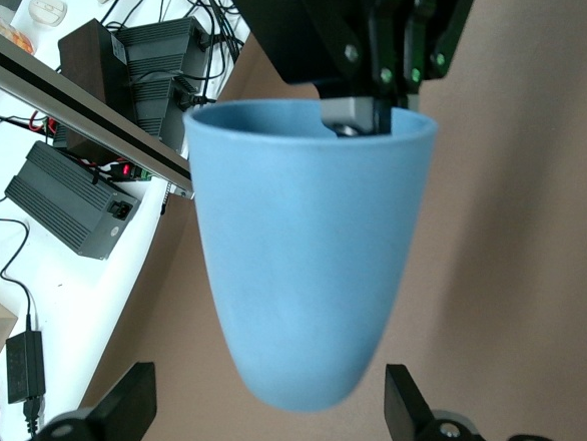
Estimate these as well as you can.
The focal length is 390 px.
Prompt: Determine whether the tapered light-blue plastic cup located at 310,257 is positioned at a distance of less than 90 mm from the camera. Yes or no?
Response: no

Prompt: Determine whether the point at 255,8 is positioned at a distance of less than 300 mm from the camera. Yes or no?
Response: yes

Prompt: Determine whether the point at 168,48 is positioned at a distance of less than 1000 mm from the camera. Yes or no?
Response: yes

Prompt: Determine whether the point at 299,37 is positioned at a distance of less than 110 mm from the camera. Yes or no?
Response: no

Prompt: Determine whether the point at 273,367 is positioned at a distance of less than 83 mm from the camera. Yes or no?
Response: no

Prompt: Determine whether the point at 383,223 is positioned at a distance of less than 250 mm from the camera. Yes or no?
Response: yes

